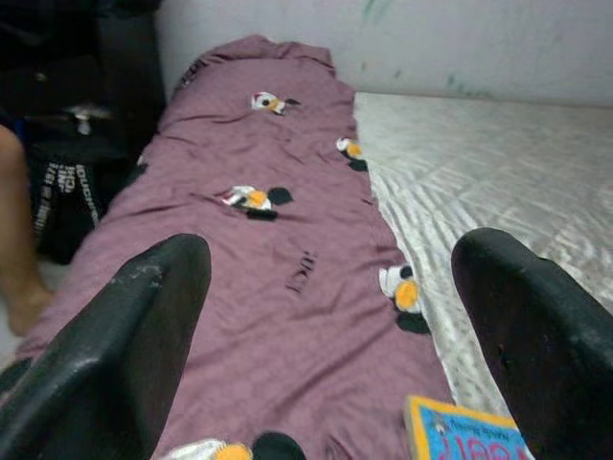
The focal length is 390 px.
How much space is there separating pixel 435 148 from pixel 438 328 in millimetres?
582

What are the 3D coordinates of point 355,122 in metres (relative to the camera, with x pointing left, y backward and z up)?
(-0.124, -1.018, 0.285)

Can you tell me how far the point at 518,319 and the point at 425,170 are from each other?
83.9cm

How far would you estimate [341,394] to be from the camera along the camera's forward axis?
398 mm

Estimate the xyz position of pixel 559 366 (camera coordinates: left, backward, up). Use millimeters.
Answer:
(-40, -62, -22)

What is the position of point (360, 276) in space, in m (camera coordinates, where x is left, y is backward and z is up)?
(-0.072, -0.540, -0.063)

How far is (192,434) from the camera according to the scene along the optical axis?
13.96 inches

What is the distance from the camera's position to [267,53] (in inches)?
45.58

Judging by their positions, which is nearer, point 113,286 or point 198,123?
point 113,286

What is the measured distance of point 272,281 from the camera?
1.734ft

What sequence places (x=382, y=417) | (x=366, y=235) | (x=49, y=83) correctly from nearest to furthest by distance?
(x=382, y=417) < (x=366, y=235) < (x=49, y=83)

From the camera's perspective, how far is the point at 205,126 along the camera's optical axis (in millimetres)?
911

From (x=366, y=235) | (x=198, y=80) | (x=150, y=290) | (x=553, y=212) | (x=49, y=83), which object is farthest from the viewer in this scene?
(x=198, y=80)

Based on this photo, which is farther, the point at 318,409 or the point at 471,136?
the point at 471,136

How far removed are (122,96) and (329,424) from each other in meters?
0.953

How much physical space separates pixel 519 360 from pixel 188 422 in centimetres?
36.3

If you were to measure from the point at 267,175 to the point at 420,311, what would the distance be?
0.400m

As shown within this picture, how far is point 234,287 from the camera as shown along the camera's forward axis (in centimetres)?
51.8

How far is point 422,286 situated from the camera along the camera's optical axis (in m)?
0.573

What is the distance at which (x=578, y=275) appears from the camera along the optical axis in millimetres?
610

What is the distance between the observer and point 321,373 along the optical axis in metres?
0.417

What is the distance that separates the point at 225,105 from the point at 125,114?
0.270 meters

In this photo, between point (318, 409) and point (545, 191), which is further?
point (545, 191)
